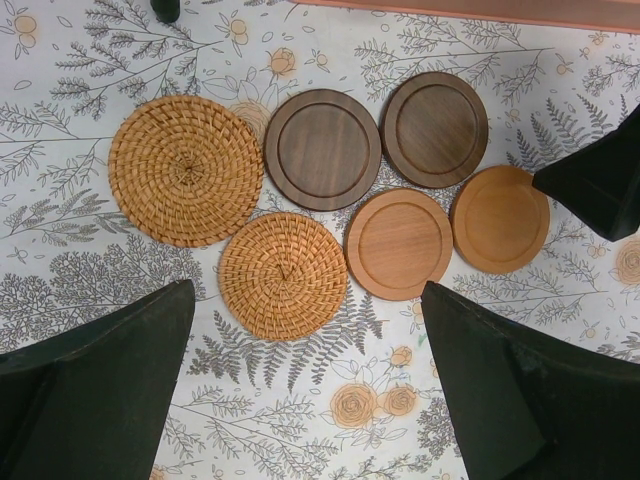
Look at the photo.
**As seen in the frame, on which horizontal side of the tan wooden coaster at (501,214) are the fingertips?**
Left

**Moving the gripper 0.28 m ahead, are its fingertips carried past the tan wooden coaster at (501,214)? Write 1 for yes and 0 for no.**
1

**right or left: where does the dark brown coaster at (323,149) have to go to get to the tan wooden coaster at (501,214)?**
Right

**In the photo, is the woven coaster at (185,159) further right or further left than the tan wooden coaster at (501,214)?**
Left

